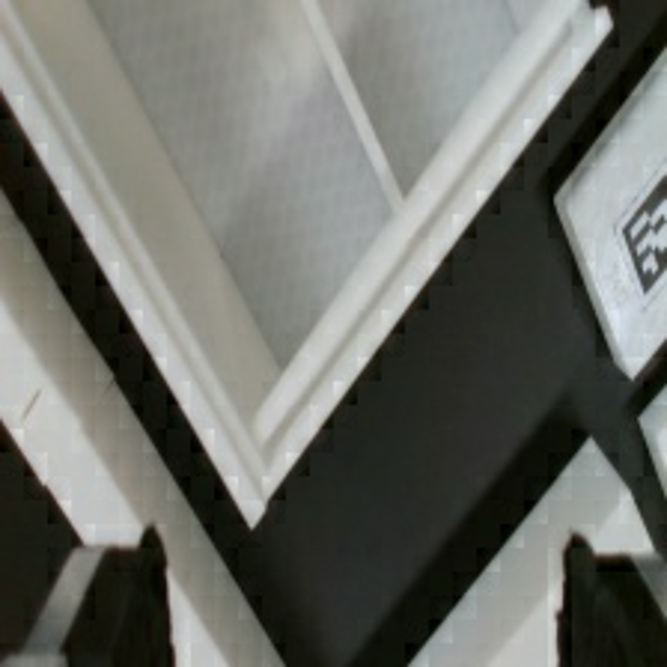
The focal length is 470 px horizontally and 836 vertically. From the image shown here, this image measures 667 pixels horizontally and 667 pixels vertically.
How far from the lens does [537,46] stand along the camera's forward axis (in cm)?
13.6

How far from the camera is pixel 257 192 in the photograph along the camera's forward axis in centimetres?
19.1

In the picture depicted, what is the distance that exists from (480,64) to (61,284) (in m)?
0.18

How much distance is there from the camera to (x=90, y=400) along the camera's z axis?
188mm

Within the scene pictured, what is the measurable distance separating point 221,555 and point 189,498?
21 millimetres

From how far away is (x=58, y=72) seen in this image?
0.447 ft

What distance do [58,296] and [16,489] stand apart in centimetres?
5.8

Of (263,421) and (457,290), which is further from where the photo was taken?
(457,290)

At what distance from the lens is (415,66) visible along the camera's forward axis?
0.607 feet

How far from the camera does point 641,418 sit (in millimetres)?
214

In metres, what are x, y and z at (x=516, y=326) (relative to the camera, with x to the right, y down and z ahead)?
(0.078, -0.001, 0.205)

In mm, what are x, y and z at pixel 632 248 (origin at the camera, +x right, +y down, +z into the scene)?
(118, -18, 190)

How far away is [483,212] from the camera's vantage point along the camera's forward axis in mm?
197

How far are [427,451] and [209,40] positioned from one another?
13.4 centimetres

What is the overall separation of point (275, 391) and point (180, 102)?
0.262 ft

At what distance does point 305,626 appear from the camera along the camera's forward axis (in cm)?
22.7

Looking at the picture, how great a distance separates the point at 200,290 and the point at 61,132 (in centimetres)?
4.9

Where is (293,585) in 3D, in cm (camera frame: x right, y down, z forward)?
(-2.1, 6.8, 22.3)

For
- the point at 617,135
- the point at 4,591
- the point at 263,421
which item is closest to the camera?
the point at 263,421

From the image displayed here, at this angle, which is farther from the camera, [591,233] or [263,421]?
[591,233]

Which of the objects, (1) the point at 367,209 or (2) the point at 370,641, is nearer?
(1) the point at 367,209

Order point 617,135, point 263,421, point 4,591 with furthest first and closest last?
1. point 4,591
2. point 617,135
3. point 263,421

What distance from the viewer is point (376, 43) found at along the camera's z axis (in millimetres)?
183
